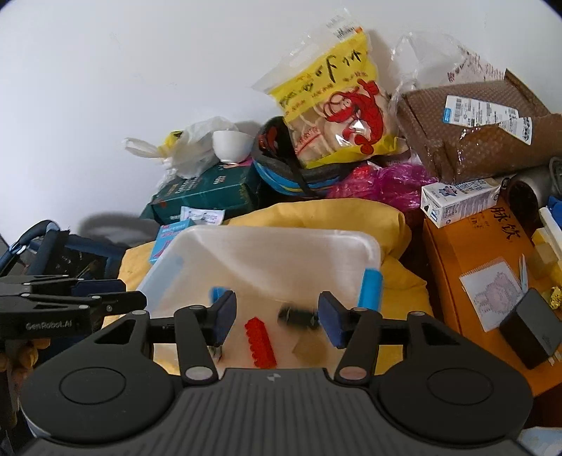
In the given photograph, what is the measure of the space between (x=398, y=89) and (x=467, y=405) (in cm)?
47.2

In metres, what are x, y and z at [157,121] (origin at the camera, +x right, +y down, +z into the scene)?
(-0.345, -0.326, 0.632)

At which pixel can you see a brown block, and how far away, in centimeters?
[310,348], 32.2 centimeters

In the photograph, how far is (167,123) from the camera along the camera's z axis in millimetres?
637

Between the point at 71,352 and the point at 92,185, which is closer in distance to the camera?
the point at 71,352

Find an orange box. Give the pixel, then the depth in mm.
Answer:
(462, 248), 262 mm

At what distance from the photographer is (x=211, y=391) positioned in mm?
50

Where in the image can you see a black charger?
(530,328)

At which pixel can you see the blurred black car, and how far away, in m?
(297, 316), 0.358 m

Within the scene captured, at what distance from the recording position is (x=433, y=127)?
30.9cm

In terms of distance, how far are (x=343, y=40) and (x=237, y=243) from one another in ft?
1.46

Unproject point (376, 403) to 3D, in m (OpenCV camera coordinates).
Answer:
(0.021, 0.037, 0.046)

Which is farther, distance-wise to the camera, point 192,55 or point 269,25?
point 192,55

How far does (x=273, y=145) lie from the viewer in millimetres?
531

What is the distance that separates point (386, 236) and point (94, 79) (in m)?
0.85

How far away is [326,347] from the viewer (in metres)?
0.32

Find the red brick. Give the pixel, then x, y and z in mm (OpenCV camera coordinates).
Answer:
[260, 342], at (-27, 145, 337)

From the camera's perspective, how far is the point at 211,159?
2.013 ft

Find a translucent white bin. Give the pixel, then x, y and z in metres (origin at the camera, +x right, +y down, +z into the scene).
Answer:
[273, 233], at (-0.007, -0.004, 0.312)

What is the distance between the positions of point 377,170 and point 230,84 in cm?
40.2

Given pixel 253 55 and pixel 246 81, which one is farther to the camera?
pixel 246 81

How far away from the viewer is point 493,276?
218 mm

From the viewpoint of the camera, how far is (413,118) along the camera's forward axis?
0.33m
